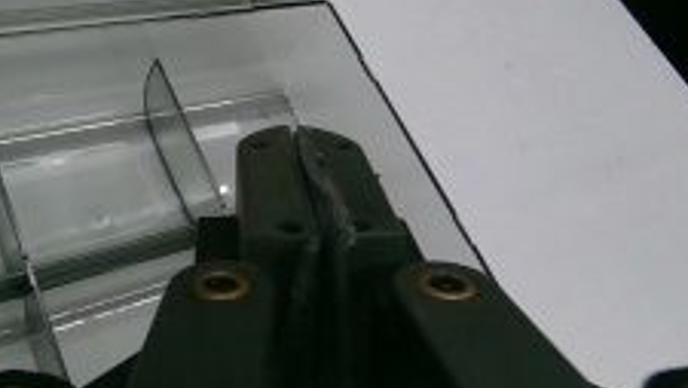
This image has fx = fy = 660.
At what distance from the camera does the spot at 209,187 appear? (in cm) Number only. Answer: 19.5
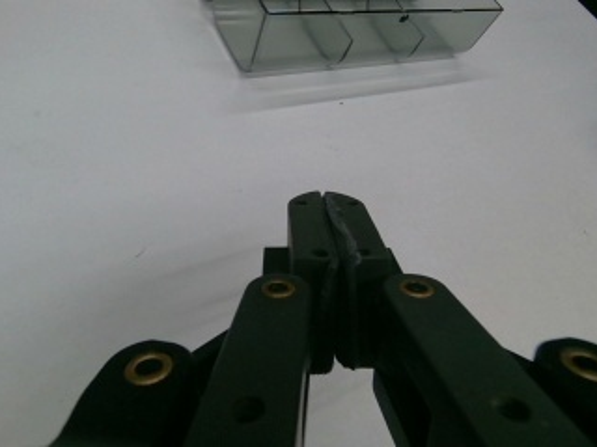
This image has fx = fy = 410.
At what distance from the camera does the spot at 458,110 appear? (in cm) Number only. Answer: 27.1
